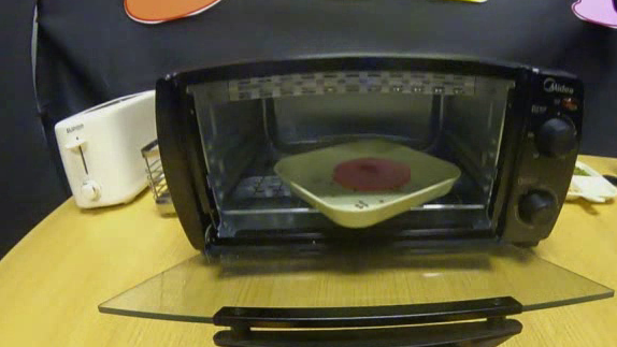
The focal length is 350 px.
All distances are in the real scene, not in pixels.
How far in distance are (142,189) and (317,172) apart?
311mm

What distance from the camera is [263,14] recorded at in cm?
60.6

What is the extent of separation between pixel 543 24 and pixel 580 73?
0.152 meters

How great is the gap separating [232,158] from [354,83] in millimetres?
156

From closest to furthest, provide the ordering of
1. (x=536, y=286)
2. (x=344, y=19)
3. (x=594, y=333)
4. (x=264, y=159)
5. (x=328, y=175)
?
(x=594, y=333) < (x=536, y=286) < (x=328, y=175) < (x=264, y=159) < (x=344, y=19)

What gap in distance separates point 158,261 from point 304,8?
55.2 cm

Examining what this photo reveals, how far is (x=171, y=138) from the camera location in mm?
255

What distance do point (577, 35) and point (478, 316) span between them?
766 millimetres

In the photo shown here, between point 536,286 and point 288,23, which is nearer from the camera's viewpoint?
point 536,286

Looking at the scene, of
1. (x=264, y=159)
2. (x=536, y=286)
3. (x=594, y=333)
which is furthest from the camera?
(x=264, y=159)

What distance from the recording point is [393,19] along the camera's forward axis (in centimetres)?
58.8

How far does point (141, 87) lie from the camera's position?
65.2 cm

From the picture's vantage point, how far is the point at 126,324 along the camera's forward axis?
0.234 meters

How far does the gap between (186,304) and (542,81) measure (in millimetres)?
339

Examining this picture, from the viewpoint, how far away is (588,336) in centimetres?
15.4

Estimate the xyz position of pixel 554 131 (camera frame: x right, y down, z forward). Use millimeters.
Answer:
(174, -44, 203)

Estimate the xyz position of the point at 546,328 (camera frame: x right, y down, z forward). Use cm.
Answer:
(16.5, 12.0, 17.4)

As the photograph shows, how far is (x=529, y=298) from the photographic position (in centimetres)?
20.6

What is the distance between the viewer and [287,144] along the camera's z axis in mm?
467

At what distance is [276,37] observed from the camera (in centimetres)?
61.7

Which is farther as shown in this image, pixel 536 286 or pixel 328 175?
pixel 328 175

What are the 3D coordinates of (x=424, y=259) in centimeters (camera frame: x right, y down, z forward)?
(9.9, 8.4, 27.6)

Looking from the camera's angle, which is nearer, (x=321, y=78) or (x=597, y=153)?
(x=321, y=78)
